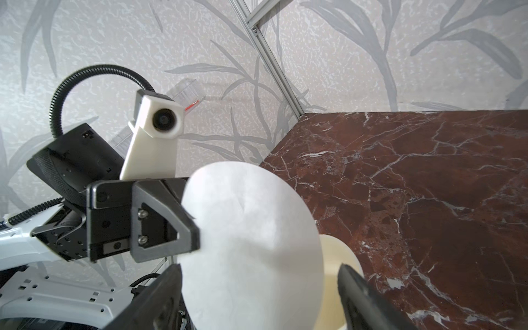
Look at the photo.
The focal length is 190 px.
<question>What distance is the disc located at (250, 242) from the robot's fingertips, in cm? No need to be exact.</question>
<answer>2 cm in a straight line.</answer>
